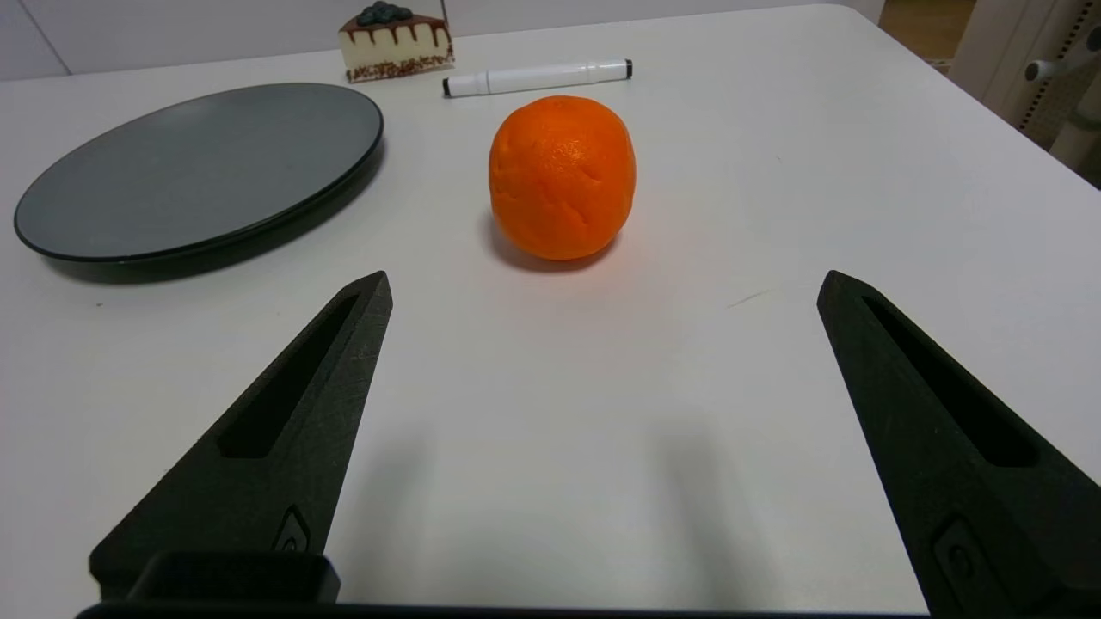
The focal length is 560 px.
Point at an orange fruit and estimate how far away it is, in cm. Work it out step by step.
Position in the image: (563, 175)
Endpoints: (562, 95), (562, 261)
Apparent size = 261 - 95 = 166 px
True size ≈ 7.9 cm
Depth = focal length · true size / apparent size = 560 · 7.9 / 166 = 26.7 cm
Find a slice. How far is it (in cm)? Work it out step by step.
Position in the image: (396, 43)
Endpoints: (339, 48), (448, 29)
Apparent size = √((448 - 339)² + (48 - 29)²) = 111 px
True size ≈ 9.4 cm
Depth = focal length · true size / apparent size = 560 · 9.4 / 111 = 47.4 cm
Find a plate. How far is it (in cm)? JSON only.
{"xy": [199, 168], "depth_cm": 39.1}
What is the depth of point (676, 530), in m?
0.191
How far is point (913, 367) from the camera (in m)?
0.096
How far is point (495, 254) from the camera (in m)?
0.310
